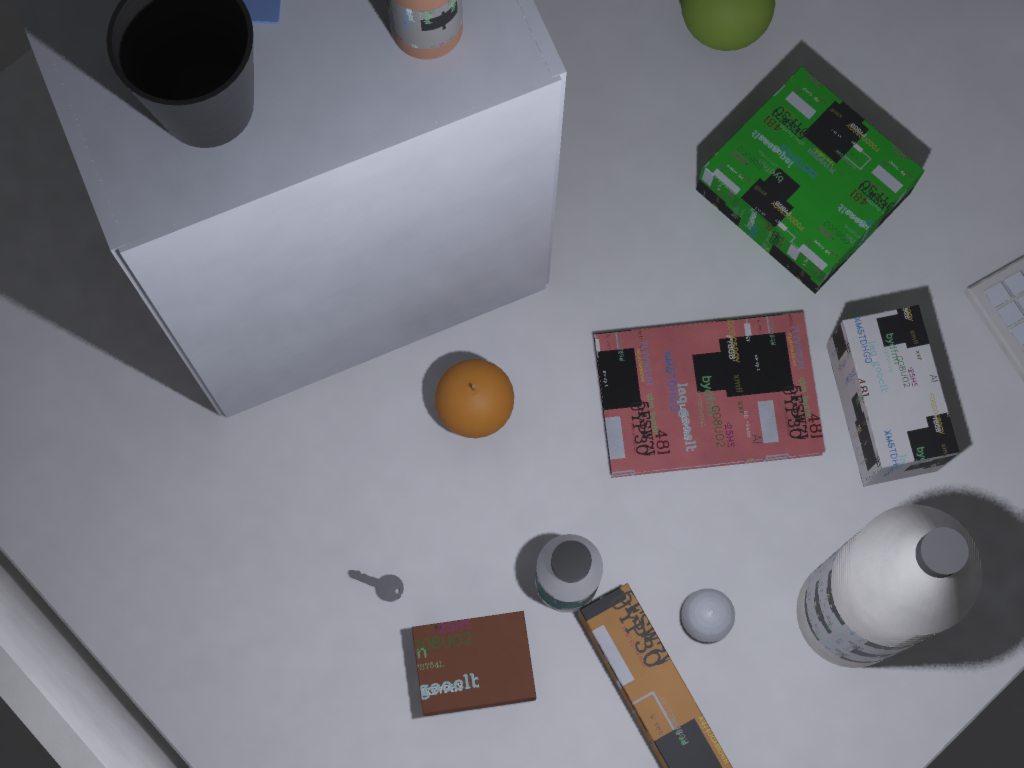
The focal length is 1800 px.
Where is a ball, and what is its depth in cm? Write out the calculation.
Location: (708, 615)
Endpoints: (689, 596), (726, 633)
Apparent size = sqrt((726 - 689)**2 + (633 - 596)**2) = 52 px
True size ~ 4.1 cm
Depth = focal length * true size / apparent size = 1800 * 4.1 / 52 = 141.9 cm
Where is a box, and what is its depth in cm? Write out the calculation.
Location: (473, 663)
Endpoints: (417, 671), (529, 655)
Apparent size = sqrt((529 - 417)**2 + (671 - 655)**2) = 113 px
True size ~ 8.7 cm
Depth = focal length * true size / apparent size = 1800 * 8.7 / 113 = 138.6 cm
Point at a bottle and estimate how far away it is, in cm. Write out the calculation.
Location: (568, 573)
Endpoints: (536, 565), (599, 581)
Apparent size = sqrt((599 - 536)**2 + (581 - 565)**2) = 65 px
True size ~ 4.9 cm
Depth = focal length * true size / apparent size = 1800 * 4.9 / 65 = 135.7 cm
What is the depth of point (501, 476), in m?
1.457
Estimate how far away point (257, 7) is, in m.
1.094
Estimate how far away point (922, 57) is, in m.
1.549
